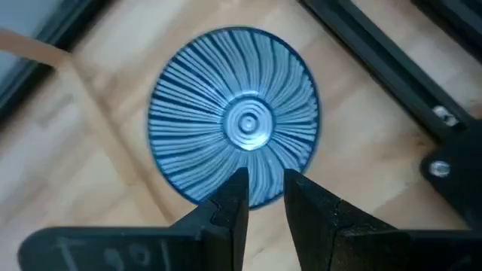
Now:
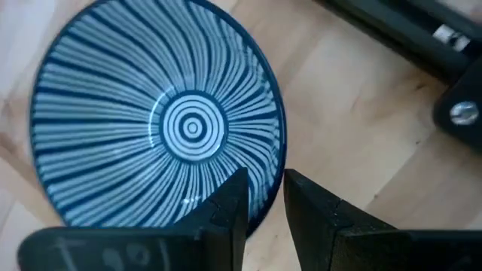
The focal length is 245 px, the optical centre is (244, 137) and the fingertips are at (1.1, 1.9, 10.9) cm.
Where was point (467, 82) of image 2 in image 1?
[446, 147]
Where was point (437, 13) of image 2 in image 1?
[439, 97]
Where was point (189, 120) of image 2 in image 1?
[248, 117]
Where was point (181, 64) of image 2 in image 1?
[252, 77]
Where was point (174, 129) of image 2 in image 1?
[233, 120]
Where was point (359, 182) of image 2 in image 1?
[359, 202]
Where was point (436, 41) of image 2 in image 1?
[433, 114]
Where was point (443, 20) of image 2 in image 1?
[442, 102]
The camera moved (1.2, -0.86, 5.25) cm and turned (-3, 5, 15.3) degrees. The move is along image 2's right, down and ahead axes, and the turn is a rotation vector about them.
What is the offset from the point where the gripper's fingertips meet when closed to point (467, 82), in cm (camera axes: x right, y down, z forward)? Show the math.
Same point in image 1: (446, 147)
Lens distortion: small
Without the rotation = (446, 147) rotated by (3, -5, -15.3) degrees = (408, 86)
Shift in x = 408 − 467 = -59 px
Pixels from centre = 408 − 244 = 164 px
Depth = (focal length × move right − pixels from centre × move ahead) ÷ shift = (245 × 1.2 − 164 × 5.25) ÷ (-59) = (294 − 861) ÷ (-59) = -567 ÷ (-59) = 9.6 cm
Right of the camera = (x − centre x) × depth ÷ focal length = (467 − 244) × 9.6 ÷ 245 = 8.7 cm
Down from the camera = (y − centre y) × depth ÷ focal length = (82 − 137) × 9.6 ÷ 245 = -2.2 cm
Offset = (right, down, depth) − fingertips = (8.7, -2.2, 9.6) − (1.1, 1.9, 10.9) = (7.6, -4.1, -1.3) cm
Between the fingers? no
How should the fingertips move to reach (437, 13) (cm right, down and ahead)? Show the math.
Same point in image 1: (439, 97)
Lens distortion: small
Without the rotation = (439, 97) rotated by (3, -5, -15.3) degrees = (391, 41)
Shift in x = 391 − 437 = -46 px
Pixels from centre = 391 − 244 = 147 px
Depth = (focal length × move right − pixels from centre × move ahead) ÷ shift = (245 × 1.2 − 147 × 5.25) ÷ (-46) = (294 − 771.75) ÷ (-46) = -477.75 ÷ (-46) = 10.4 cm
Right of the camera = (x − centre x) × depth ÷ focal length = (437 − 244) × 10.4 ÷ 245 = 8.2 cm
Down from the camera = (y − centre y) × depth ÷ focal length = (13 − 137) × 10.4 ÷ 245 = -5.3 cm
Offset = (right, down, depth) − fingertips = (8.2, -5.3, 10.4) − (1.1, 1.9, 10.9) = (7.1, -7.2, -0.5) cm
Between the fingers? no
